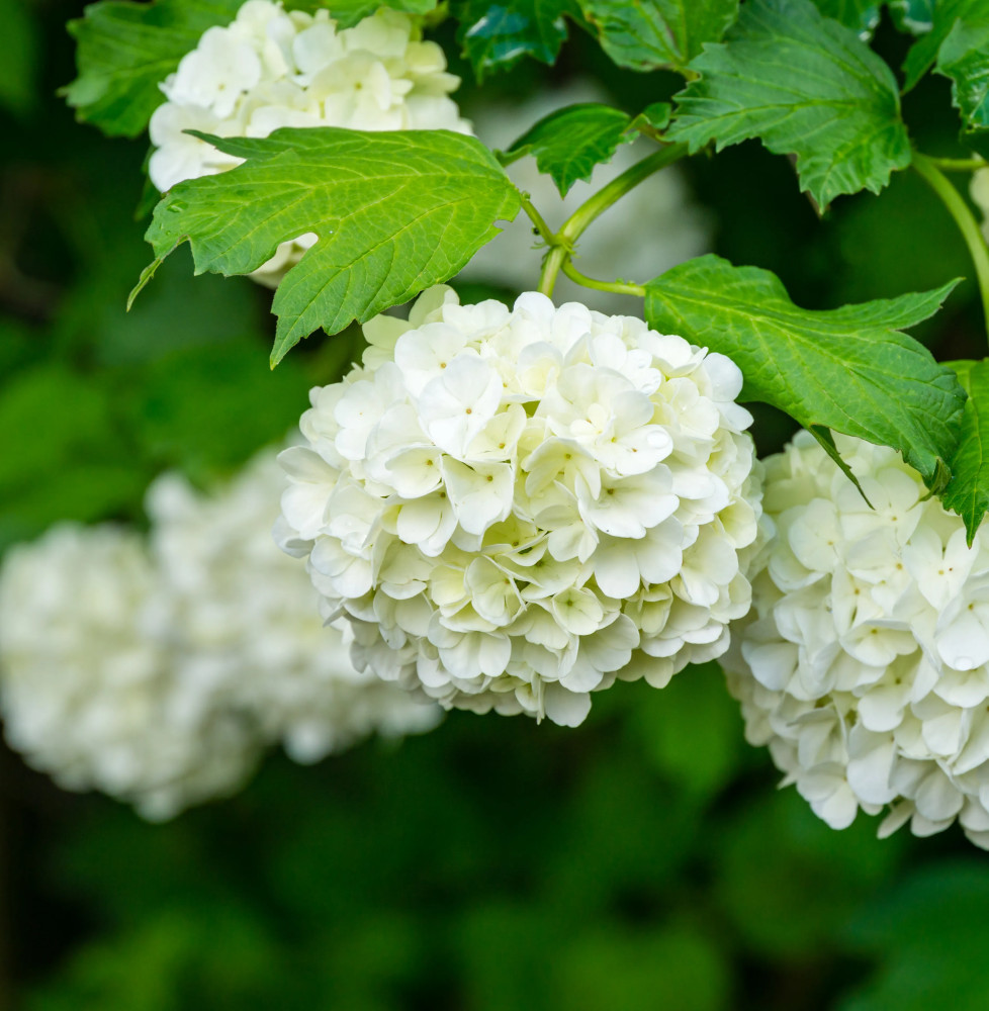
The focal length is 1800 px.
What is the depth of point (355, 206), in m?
0.28
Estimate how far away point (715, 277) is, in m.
0.29
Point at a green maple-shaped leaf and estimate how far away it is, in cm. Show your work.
Location: (351, 214)
Endpoints: (148, 236), (518, 199)
Span in pixels = √((518 - 148)² + (236 - 199)²) = 372 px
Physical span ≈ 5.8 cm
Depth = focal length · physical span / span in pixels = 1800 · 5.8 / 372 = 28.1 cm
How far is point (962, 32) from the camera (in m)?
0.29
